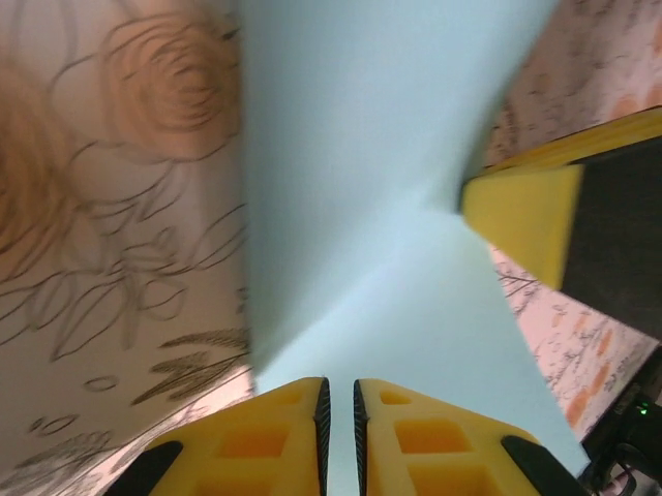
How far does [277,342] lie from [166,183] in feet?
0.16

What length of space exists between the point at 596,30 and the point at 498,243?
0.366ft

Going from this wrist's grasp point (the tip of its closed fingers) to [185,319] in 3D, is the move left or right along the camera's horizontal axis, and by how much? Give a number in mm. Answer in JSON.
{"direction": "left", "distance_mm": 35}

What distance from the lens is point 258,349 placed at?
0.338 ft

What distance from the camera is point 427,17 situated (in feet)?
0.35

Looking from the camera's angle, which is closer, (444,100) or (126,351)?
(126,351)

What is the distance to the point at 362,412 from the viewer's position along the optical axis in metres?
0.07

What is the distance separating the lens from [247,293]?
97mm

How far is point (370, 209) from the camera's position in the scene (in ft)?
0.37

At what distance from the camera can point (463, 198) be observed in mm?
135

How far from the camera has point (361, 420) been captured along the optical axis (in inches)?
2.94

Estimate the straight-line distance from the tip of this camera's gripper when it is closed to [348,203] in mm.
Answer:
49

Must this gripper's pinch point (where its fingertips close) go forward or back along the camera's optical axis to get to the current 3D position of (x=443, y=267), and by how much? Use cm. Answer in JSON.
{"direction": "forward", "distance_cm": 4.9}

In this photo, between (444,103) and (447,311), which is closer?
(444,103)

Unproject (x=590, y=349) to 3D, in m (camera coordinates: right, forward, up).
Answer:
(0.176, 0.275, -0.070)

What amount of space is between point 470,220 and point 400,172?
0.111ft

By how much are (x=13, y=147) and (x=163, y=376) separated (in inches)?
2.10

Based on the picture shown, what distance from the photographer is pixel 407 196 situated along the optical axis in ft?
0.40

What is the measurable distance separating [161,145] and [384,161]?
0.06 meters

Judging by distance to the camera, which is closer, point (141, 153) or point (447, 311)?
point (141, 153)

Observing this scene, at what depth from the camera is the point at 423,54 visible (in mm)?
110

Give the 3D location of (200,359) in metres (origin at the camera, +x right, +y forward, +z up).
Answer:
(-0.031, 0.094, -0.026)

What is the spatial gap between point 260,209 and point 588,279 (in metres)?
0.09

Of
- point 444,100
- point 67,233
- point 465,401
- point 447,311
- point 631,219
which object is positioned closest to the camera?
point 67,233

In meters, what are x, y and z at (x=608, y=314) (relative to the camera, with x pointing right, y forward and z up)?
(0.074, 0.107, -0.018)

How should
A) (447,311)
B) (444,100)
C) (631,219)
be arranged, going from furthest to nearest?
1. (447,311)
2. (444,100)
3. (631,219)

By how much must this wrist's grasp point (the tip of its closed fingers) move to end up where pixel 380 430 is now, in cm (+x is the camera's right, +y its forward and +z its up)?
(0.6, -2.8, 0.5)
